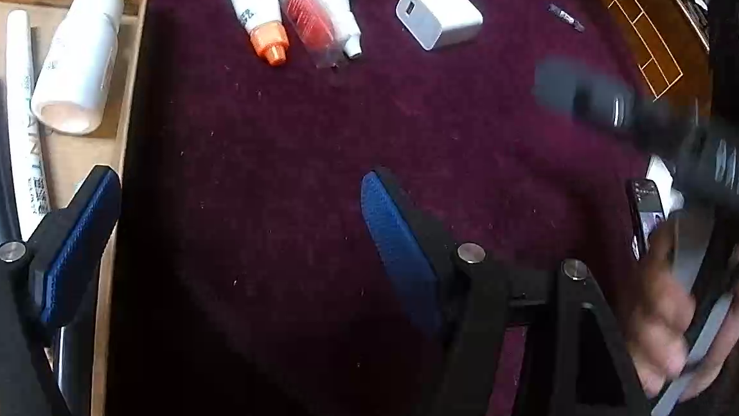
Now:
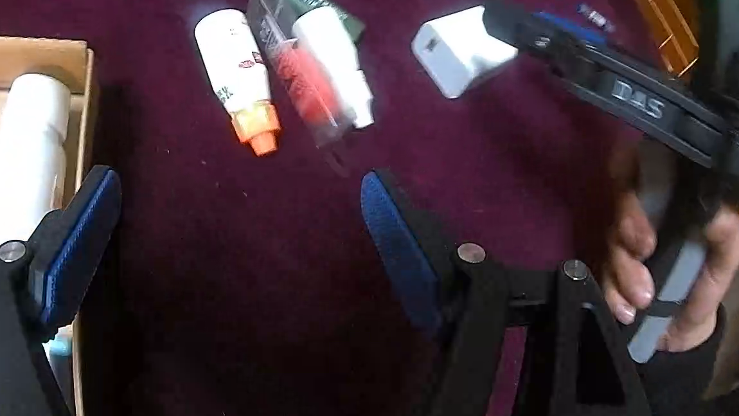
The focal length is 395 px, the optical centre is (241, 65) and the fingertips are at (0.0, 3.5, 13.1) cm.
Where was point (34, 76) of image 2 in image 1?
out of view
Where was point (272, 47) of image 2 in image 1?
out of view
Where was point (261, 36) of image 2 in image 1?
out of view
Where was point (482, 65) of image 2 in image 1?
[451, 25]
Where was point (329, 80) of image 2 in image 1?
[327, 18]
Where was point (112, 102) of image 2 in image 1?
[154, 20]
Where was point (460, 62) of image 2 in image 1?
[433, 16]
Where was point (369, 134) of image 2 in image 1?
[359, 65]
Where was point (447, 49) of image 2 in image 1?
[422, 11]
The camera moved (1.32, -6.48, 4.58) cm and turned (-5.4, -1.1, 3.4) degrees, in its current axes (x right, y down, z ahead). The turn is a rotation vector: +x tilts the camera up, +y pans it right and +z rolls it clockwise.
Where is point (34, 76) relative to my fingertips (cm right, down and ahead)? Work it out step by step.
Match in image 1: out of view, so can't triangulate
Depth by eye ~ 15.7 cm
Right of the camera ~ -9.1 cm
Down from the camera ~ 0.5 cm
From the fingertips = (right, down, depth) - fingertips = (-9.1, 0.5, 15.7) - (0.0, 3.5, 13.1) = (-9.1, -3.0, 2.6) cm
Between the fingers? no
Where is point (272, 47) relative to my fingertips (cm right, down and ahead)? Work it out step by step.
Match in image 1: out of view, so can't triangulate
Depth by eye ~ 20.6 cm
Right of the camera = (x - centre x) * depth / focal length = (272 - 241) * 20.6 / 395 = 1.6 cm
Down from the camera = (y - centre y) * depth / focal length = (47 - 65) * 20.6 / 395 = -0.9 cm
From the fingertips = (right, down, depth) - fingertips = (1.6, -0.9, 20.6) - (0.0, 3.5, 13.1) = (1.6, -4.4, 7.5) cm
Between the fingers? no
